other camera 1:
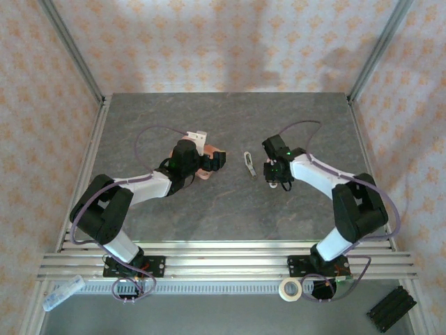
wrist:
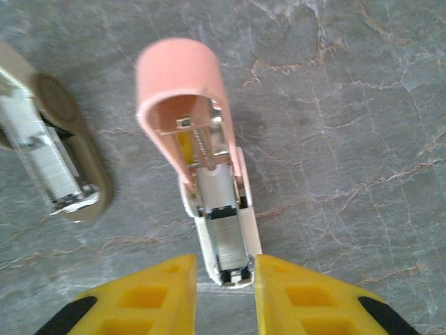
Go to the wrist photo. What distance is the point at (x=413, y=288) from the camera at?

13.7 centimetres

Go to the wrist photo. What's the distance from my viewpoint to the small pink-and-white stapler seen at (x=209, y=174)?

11.1 centimetres

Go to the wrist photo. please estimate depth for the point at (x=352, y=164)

13.0 centimetres

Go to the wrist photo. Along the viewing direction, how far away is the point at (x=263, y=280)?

7.3 centimetres

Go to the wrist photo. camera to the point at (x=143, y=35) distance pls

12.5 centimetres

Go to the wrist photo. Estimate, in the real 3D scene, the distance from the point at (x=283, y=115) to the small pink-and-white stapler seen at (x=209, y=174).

4.7 centimetres

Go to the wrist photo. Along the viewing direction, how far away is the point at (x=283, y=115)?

12.8 centimetres

